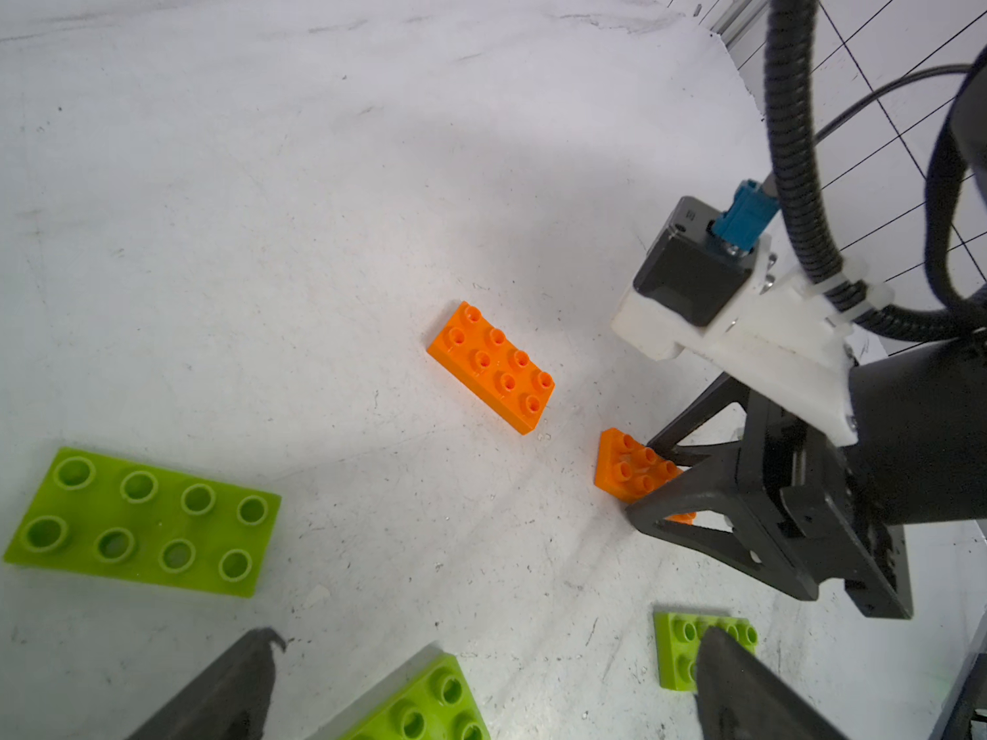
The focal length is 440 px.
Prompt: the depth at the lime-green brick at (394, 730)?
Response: 5.8 in

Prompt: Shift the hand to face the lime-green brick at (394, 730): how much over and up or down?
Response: Left by 0.9 in; down by 2.8 in

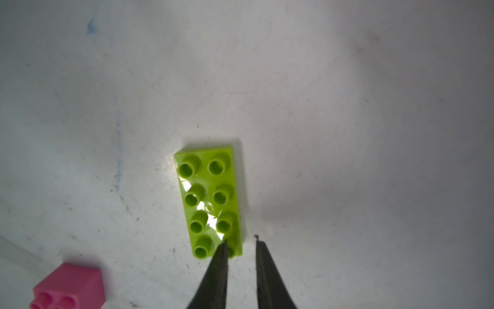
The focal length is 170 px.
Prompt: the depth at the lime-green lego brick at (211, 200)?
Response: 3.8 in

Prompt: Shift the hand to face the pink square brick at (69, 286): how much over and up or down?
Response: Left by 4.6 in; down by 1.5 in

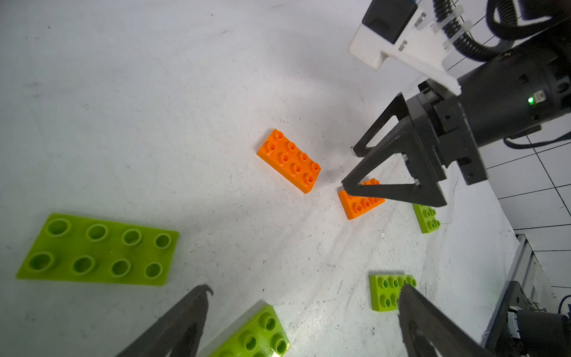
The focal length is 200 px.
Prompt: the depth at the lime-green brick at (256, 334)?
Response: 5.4 in

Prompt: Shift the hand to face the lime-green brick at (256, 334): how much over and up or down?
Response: Left by 1.0 in; down by 2.5 in

